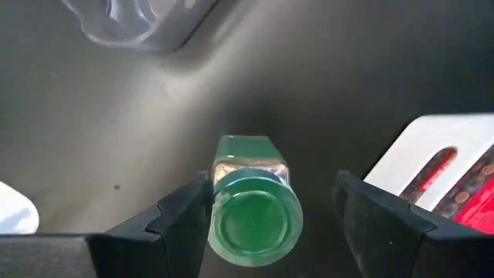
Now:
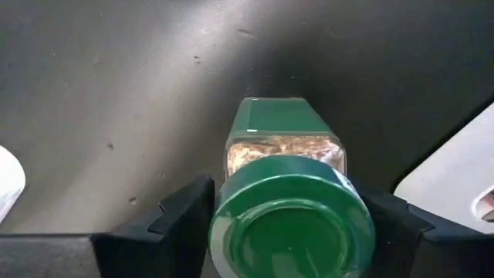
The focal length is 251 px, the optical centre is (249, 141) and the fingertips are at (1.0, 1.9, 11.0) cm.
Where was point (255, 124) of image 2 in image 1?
[232, 152]
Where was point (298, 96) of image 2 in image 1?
[262, 135]
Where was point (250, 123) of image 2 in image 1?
[229, 151]
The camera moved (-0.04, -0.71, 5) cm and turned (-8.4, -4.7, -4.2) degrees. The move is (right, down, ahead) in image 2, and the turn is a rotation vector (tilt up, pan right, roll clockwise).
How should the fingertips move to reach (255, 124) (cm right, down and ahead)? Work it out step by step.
In image 1: (232, 152)
Lens distortion: small
Without the rotation = (232, 152) rotated by (8.4, 4.7, 4.2) degrees = (253, 115)
Disparity in y = 115 - 124 = -9 px, too small to triangulate
Estimated depth: about 9.7 cm
Right of the camera = (x - centre x) * depth / focal length = (255 - 249) * 9.7 / 251 = 0.2 cm
Down from the camera = (y - centre y) * depth / focal length = (124 - 141) * 9.7 / 251 = -0.7 cm
Offset = (right, down, depth) - fingertips = (0.2, -0.7, 9.7) - (1.0, 1.9, 11.0) = (-0.8, -2.6, -1.3) cm
Between the fingers? no
